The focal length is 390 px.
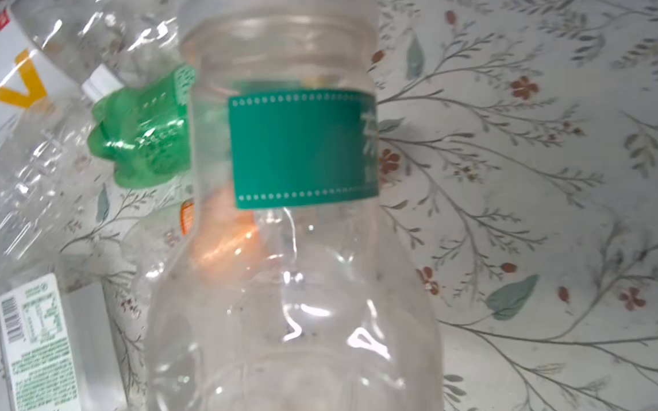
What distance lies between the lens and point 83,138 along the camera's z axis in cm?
25.1

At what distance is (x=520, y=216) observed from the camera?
23.7 centimetres

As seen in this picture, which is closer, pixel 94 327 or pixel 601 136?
pixel 601 136

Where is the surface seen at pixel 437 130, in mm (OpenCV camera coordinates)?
(68, -44, 256)

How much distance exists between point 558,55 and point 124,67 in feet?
0.91

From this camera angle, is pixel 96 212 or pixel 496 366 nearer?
pixel 496 366

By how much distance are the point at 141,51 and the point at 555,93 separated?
25.9cm

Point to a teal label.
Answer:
(305, 148)

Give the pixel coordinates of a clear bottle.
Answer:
[291,321]

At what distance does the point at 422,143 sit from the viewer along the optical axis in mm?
256

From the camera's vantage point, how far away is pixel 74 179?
0.853 feet

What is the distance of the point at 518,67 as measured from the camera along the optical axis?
25.3cm

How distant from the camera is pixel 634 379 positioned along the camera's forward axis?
0.21m

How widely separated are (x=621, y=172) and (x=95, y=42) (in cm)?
33.8

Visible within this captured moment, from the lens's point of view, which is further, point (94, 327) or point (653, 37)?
point (94, 327)

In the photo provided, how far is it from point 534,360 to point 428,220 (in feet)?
0.31

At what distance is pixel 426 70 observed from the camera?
0.26m

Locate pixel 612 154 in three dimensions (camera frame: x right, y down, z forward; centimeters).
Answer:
(16.1, -2.6, 23.4)

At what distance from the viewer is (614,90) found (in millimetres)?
240
